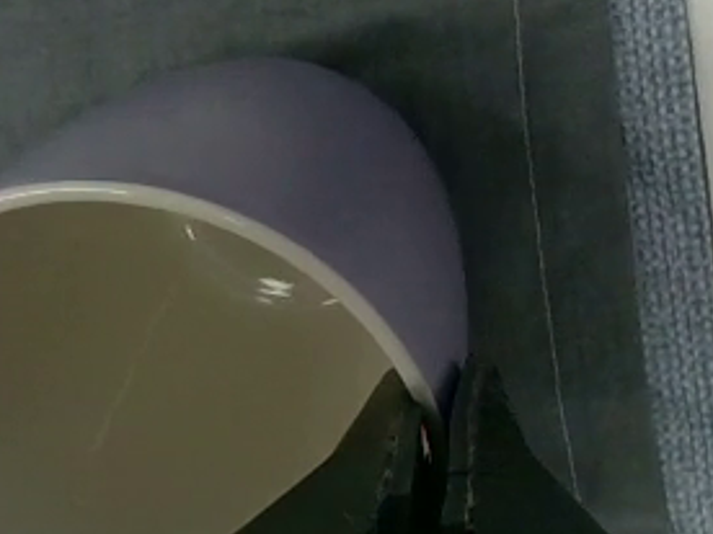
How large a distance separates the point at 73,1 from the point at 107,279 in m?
0.073

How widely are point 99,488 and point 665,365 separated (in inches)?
4.75

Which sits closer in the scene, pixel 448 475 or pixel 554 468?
pixel 448 475

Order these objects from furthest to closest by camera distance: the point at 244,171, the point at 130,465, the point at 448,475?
the point at 130,465 → the point at 244,171 → the point at 448,475

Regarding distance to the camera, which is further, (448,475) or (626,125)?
(626,125)

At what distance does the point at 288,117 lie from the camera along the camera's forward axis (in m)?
0.172

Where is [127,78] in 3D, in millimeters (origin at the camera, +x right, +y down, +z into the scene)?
(-51, -42, 235)

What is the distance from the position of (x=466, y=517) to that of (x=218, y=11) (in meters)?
0.161

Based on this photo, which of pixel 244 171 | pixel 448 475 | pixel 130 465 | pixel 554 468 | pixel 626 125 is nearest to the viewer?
pixel 448 475

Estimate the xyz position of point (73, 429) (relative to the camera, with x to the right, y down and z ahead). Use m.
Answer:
(-0.048, 0.028, 0.182)

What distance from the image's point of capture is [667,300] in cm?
21.8

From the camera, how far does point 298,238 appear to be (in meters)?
0.126

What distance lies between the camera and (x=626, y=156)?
0.692 feet

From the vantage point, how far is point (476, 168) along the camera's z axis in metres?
0.219

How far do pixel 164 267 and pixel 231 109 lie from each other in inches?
2.16

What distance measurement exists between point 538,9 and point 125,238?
0.094 m

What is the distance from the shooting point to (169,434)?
19.5cm

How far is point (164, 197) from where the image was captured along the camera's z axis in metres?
0.125

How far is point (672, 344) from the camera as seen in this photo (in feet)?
0.724

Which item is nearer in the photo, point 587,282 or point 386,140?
point 386,140

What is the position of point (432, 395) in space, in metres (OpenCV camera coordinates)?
(0.009, 0.016, 0.125)

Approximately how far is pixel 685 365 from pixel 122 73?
142 millimetres

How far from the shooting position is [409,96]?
218mm
